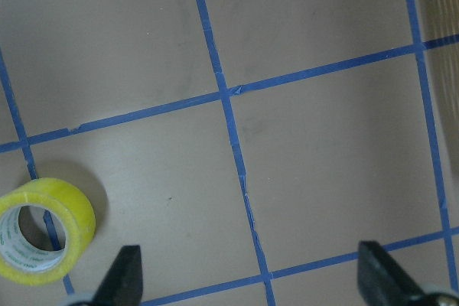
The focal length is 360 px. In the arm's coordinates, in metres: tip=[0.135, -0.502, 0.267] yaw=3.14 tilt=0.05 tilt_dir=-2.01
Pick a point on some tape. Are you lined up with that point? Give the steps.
Tape: pixel (26, 264)
Going straight down, the gripper lands at: (226, 155)
Error right in the picture ≈ -0.236 m
Error up in the picture ≈ -0.116 m
Picture right, in the arm's axes = (cos(yaw), sin(yaw)) = (cos(3.14), sin(3.14)) = (-1.000, 0.002)
Picture up, in the arm's axes = (-sin(yaw), cos(yaw)) = (-0.002, -1.000)
Move = error right × picture right + error up × picture up = -0.236 × (-1.000, 0.002) + (-0.116) × (-0.002, -1.000) = (0.236, 0.116) m
New position = tip + move = (0.135, -0.502) + (0.236, 0.116) = (0.371, -0.386) m
Length of the move = √(0.236² + 0.116²) = 0.263 m
Lined up (within 0.02 m)? 0.263 ≥ 0.02, so no
